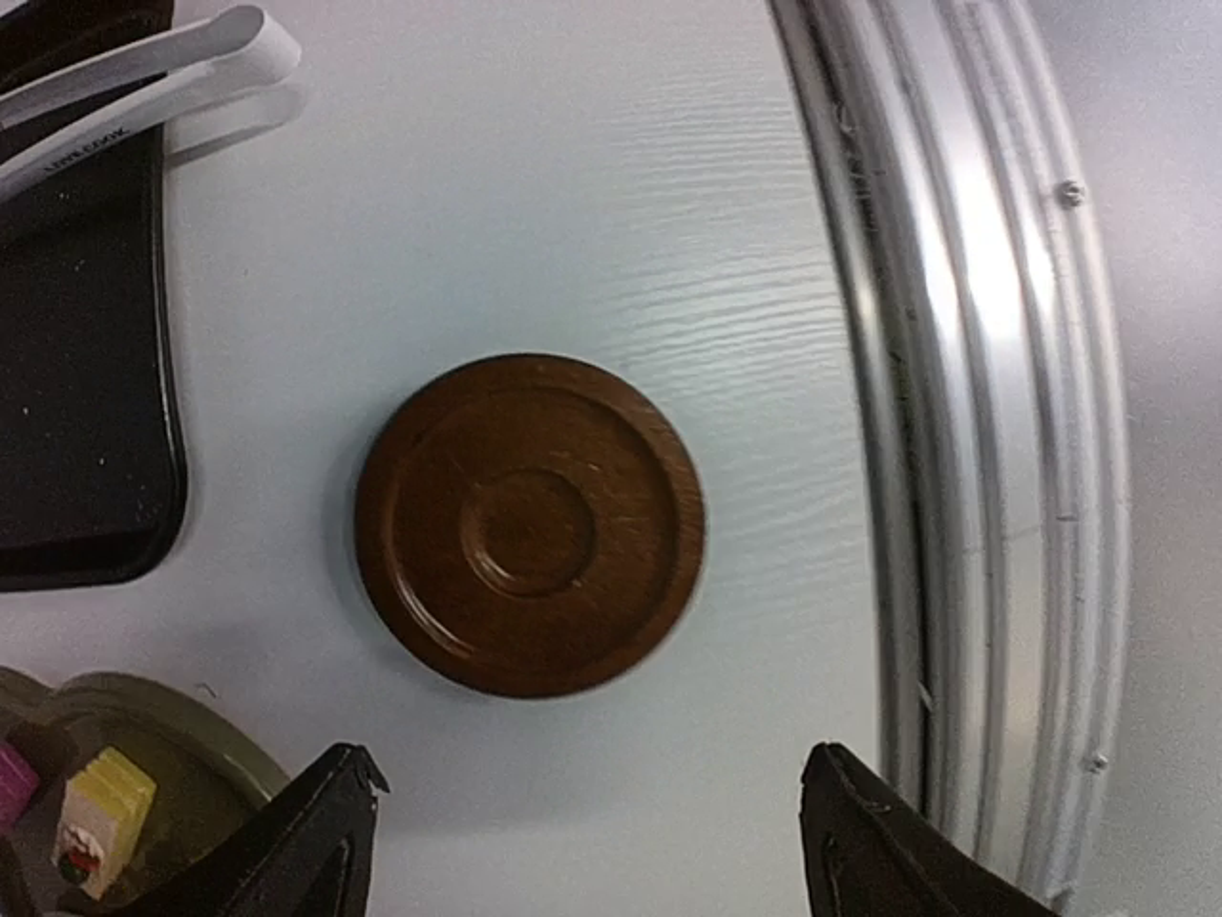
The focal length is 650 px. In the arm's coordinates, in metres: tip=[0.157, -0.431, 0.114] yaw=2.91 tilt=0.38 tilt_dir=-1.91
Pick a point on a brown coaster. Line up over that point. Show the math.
Brown coaster: at (527, 524)
Going straight down, the gripper lands at: (577, 596)
Error right in the image ≈ -0.015 m
Error up in the image ≈ 0.023 m
Image right, in the arm's axes = (cos(yaw), sin(yaw)) = (cos(2.91), sin(2.91)) = (-0.973, 0.230)
Image up, in the arm's axes = (-sin(yaw), cos(yaw)) = (-0.230, -0.973)
Move = error right × image right + error up × image up = -0.015 × (-0.973, 0.230) + 0.023 × (-0.230, -0.973) = (0.009, -0.026) m
Goal = tip + move = (0.157, -0.431) + (0.009, -0.026) = (0.166, -0.457) m
Distance to move = √(0.009² + (-0.026)²) = 0.028 m
Lined up before the move (within 0.02 m)? 0.028 ≥ 0.02, so no
